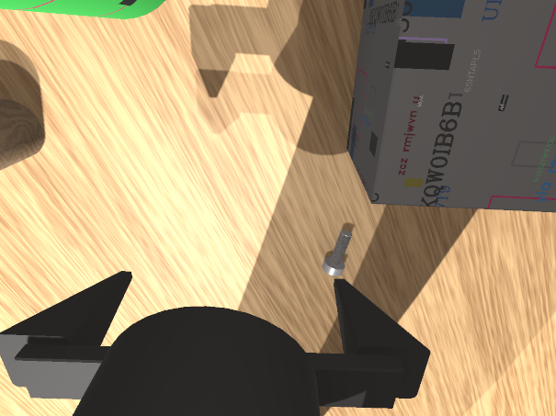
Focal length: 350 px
Question: Estimate how far from the lens the spot at (302,129) is. (in m) Number only.
Answer: 0.216

Question: Need depth of the box near (466,98) from the camera. (in m) Number only.
Answer: 0.126

Question: How far away from the viewer does the bolt near (334,260) sit? (in m) Number only.
Answer: 0.245

Question: Can you see whether the spot at (24,91) or the spot at (154,247) is farther from the camera?
Answer: spot at (154,247)

Question: The spot at (228,187) from the box near (466,98), distance? (in m) Number only.
Answer: 0.151

Question: The spot at (265,181) closer than 0.5 m to the lens? Yes or no?
Answer: Yes

Question: Please tell me the depth of the spot at (307,265) as seen from the camera. (in m) Number only.
Answer: 0.261

